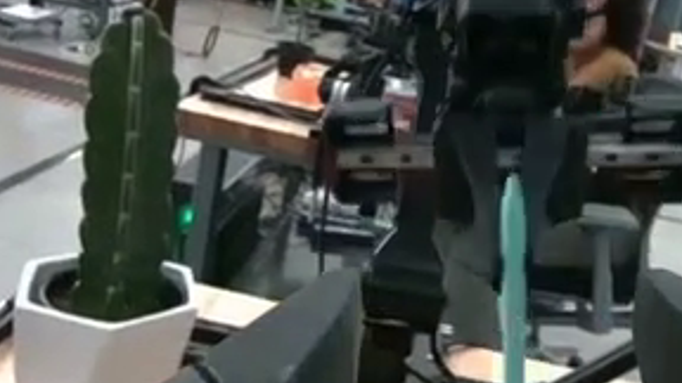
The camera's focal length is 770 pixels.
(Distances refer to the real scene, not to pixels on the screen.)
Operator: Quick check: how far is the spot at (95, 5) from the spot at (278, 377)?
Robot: 6.28 metres
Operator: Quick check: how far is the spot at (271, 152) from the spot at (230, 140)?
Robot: 0.10 metres
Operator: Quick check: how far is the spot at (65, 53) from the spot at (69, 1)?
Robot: 0.44 metres
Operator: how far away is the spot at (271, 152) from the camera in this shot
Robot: 1.84 metres
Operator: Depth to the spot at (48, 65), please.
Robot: 5.46 metres
